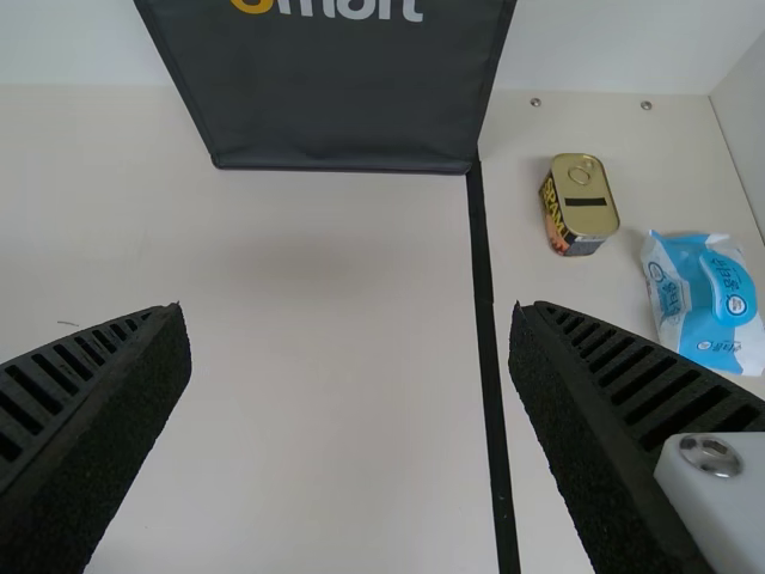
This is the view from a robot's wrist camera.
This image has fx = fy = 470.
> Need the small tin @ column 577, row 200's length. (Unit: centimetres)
It comes to about 11.0 cm.
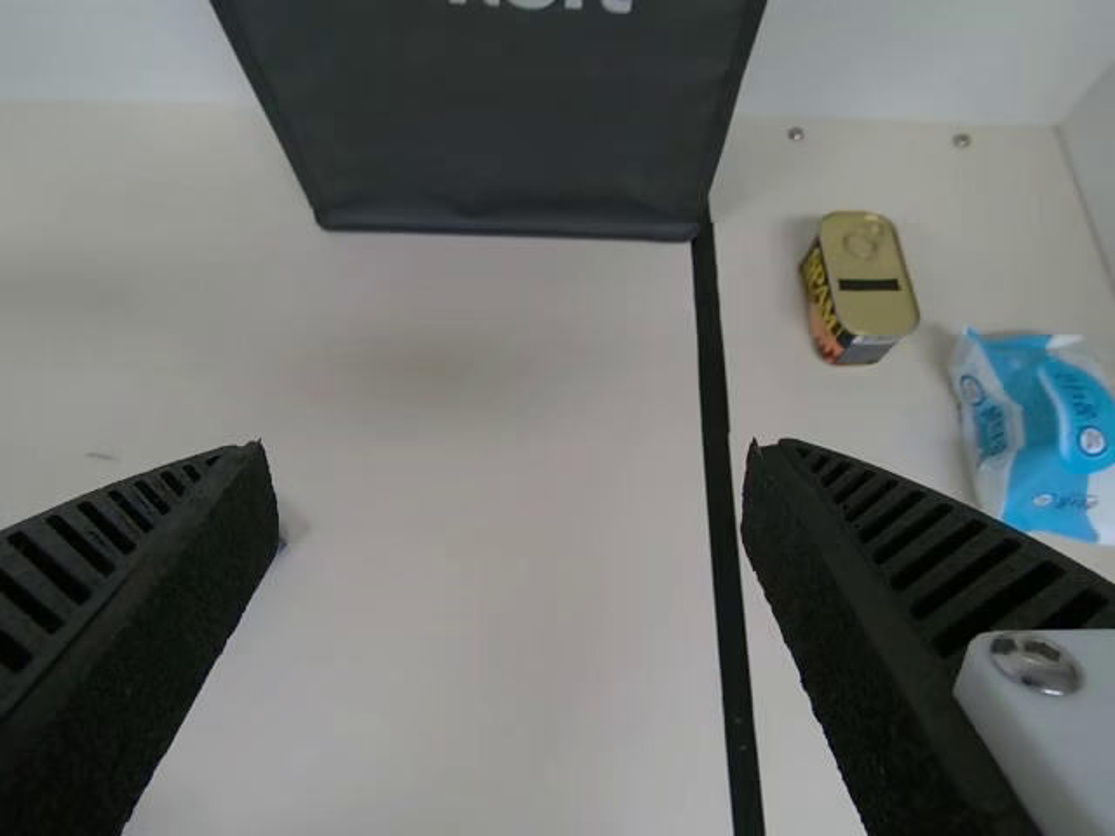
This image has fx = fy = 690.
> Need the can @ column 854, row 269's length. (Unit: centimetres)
It comes to about 11.0 cm.
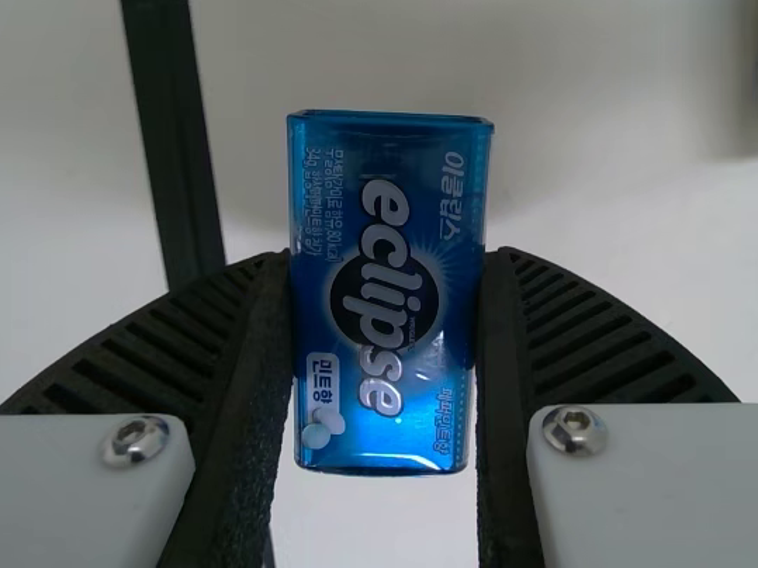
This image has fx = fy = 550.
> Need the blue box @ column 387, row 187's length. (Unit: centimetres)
It comes to about 7.1 cm.
